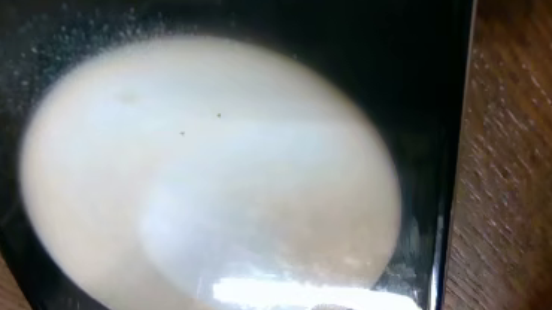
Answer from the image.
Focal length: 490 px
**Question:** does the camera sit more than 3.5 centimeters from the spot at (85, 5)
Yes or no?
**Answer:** Yes.

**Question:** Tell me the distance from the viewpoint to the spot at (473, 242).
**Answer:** It's 8.1 centimeters away.

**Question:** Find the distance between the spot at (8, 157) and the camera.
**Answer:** About 7.4 centimeters.

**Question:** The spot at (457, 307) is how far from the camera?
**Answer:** That's 8.8 centimeters.

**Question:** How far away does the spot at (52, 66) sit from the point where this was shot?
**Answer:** The depth is 6.7 centimeters.

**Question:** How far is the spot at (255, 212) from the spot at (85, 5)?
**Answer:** Best guess: 3.6 centimeters.

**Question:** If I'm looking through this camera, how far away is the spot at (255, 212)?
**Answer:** Maybe 7.3 centimeters.

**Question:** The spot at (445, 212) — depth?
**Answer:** Close to 7.4 centimeters.

